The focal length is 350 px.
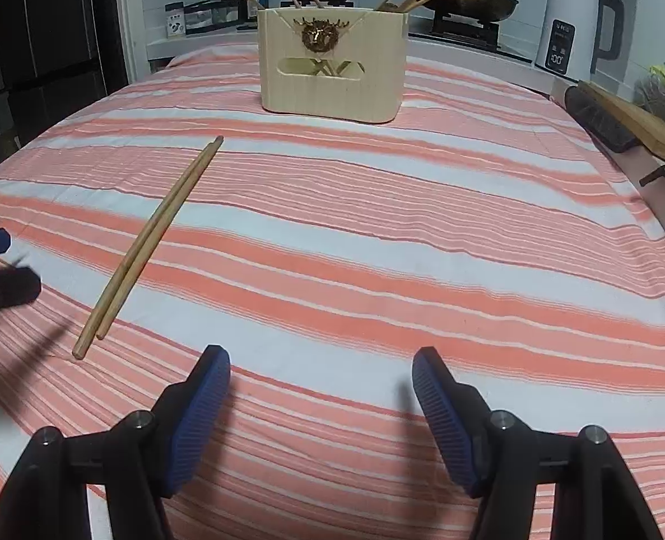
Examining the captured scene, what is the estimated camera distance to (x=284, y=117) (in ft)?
1.17

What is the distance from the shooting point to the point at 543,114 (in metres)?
0.43

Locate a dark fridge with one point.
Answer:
(40,12)

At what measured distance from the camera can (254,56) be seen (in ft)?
2.04

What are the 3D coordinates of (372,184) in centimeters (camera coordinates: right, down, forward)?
(3.1, -6.4, 25.4)

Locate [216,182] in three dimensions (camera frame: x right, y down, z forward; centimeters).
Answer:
(-9.1, -6.8, 25.4)

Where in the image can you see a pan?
(463, 3)

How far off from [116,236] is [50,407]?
130mm

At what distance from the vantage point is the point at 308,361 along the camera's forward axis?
148 millimetres

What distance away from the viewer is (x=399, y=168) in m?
0.27

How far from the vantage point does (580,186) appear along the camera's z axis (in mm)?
269

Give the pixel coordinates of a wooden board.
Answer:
[656,135]

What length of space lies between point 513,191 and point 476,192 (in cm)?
4.0

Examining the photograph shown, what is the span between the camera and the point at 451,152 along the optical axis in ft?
0.99

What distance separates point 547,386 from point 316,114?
0.34m

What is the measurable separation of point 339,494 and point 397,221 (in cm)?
16.7

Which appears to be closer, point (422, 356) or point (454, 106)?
point (422, 356)

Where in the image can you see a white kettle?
[578, 28]

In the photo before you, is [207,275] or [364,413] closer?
[364,413]

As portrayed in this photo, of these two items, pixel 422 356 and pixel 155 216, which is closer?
pixel 422 356

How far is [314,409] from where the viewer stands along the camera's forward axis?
0.13 metres
